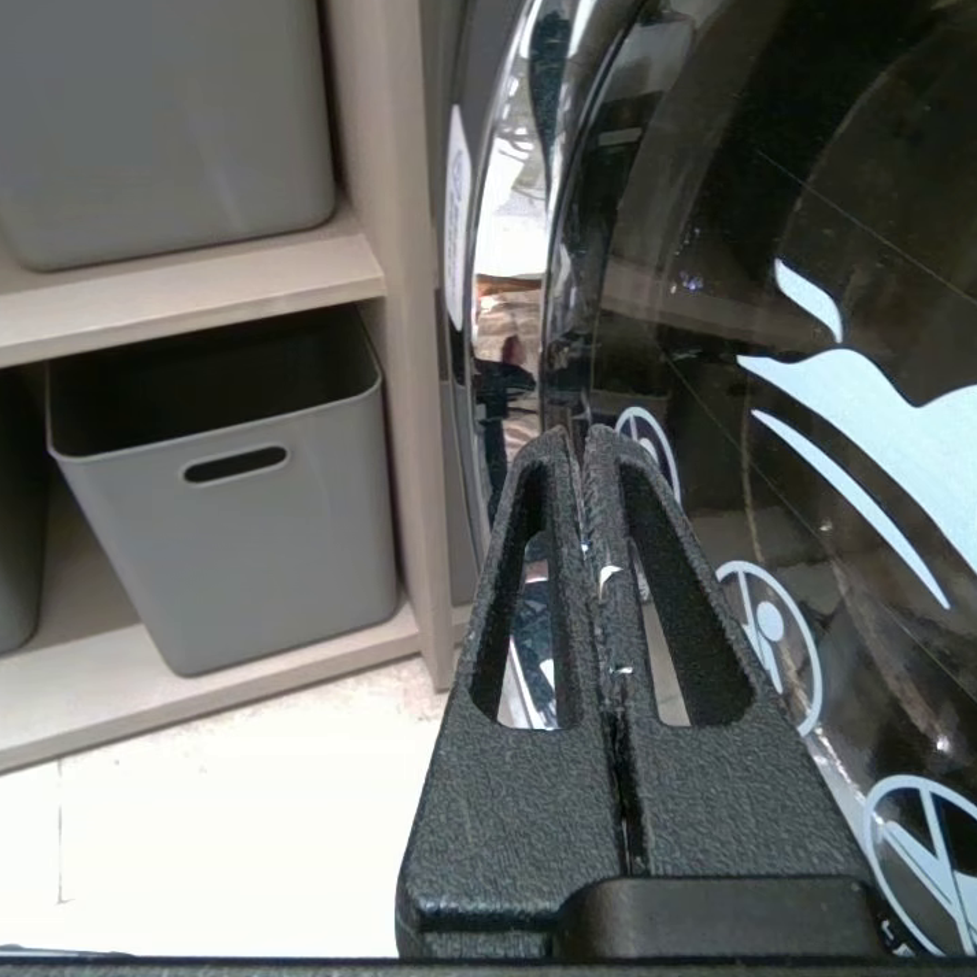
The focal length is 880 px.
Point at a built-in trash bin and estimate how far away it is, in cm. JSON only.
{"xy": [219, 437], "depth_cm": 67.9}
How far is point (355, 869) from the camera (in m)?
0.78
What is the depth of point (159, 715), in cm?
86.0
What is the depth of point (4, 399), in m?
0.92
